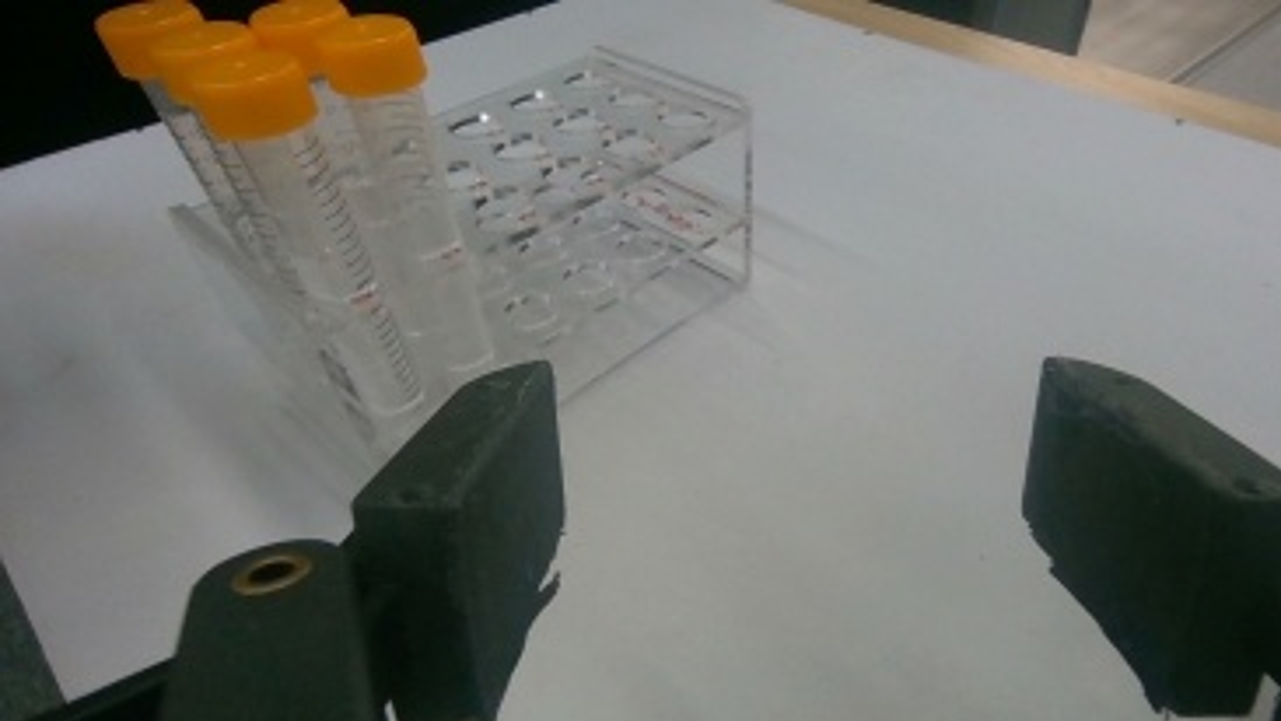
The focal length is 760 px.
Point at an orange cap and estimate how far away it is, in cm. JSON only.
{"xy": [369, 43], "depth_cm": 15.8}
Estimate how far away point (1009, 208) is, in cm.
33.8
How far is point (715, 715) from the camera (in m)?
0.180
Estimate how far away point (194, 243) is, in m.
0.202
